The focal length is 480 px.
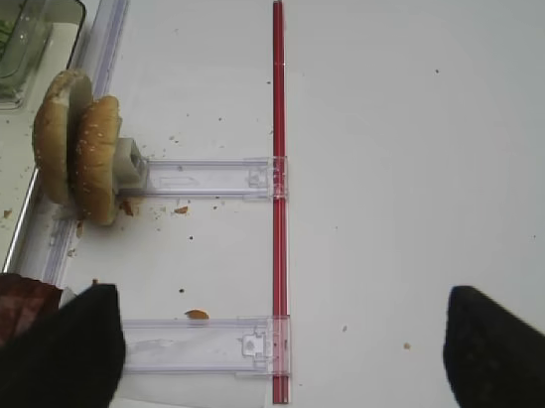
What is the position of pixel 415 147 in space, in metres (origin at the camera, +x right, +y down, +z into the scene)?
(0.124, -0.049, 0.417)

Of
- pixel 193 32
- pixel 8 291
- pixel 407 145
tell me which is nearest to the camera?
pixel 8 291

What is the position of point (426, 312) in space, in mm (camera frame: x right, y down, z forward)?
(108, 76, 342)

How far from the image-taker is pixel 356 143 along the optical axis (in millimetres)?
419

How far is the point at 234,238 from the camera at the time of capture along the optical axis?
371mm

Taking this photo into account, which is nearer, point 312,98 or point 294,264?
point 294,264

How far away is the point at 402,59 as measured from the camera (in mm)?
474

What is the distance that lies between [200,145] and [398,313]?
0.211m

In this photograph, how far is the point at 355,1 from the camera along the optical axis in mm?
520

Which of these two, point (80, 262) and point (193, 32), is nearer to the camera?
point (80, 262)

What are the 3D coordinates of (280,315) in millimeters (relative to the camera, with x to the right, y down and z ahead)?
(6, 77, 341)

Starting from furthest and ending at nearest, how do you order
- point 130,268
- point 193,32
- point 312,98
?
point 193,32 → point 312,98 → point 130,268

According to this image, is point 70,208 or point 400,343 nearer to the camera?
point 400,343

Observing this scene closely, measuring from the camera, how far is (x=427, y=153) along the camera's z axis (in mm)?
414

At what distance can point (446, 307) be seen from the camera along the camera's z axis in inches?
13.55

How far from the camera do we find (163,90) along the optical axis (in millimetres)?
450

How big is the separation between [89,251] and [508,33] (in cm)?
45.3

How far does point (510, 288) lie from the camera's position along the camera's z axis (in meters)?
0.352

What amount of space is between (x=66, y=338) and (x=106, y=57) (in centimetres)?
43.0

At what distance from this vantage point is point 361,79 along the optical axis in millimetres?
459

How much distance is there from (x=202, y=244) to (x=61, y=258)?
0.102 metres

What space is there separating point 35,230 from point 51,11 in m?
0.241

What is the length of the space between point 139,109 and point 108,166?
133 mm
